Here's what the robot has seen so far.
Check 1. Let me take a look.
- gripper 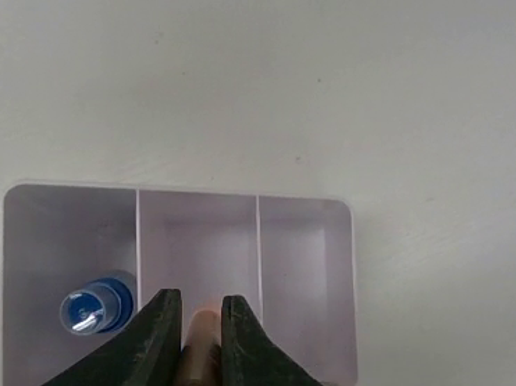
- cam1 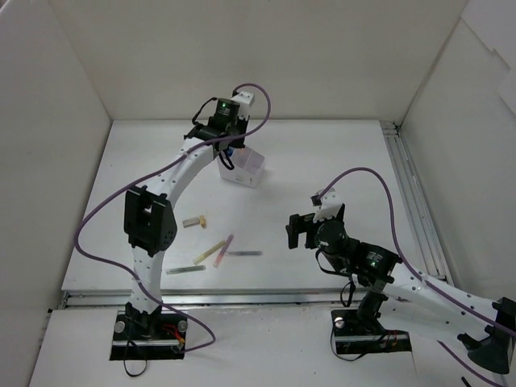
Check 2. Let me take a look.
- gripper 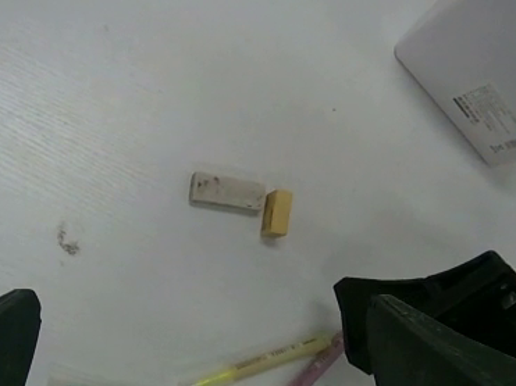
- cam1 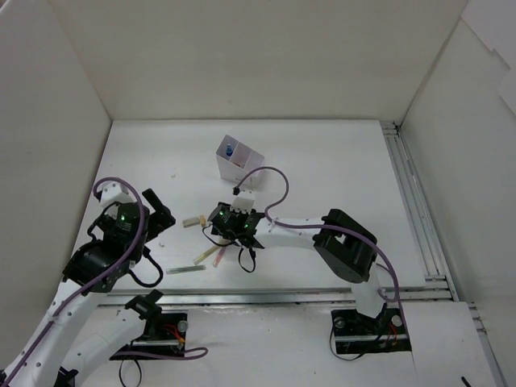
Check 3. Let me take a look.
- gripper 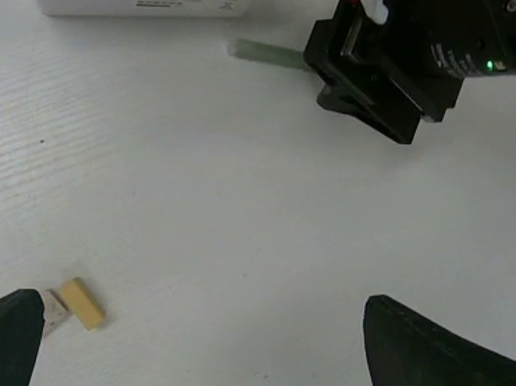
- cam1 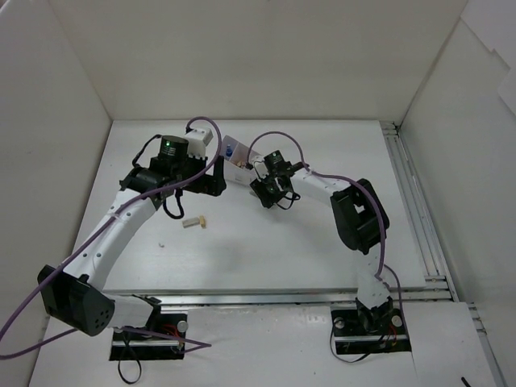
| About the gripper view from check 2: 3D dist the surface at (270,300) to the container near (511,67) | 245 mm |
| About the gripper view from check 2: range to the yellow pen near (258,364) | 378 mm |
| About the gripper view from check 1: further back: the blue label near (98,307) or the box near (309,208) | The box |
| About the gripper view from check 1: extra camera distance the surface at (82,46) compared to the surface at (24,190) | 148 mm |
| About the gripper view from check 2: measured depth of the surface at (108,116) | 379 mm |
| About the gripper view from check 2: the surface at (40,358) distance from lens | 330 mm |
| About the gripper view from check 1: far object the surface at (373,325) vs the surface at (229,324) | The surface at (373,325) |
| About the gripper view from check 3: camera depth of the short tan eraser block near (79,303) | 325 mm |
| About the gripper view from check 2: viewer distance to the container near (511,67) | 418 mm |
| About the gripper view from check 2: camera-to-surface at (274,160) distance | 422 mm |
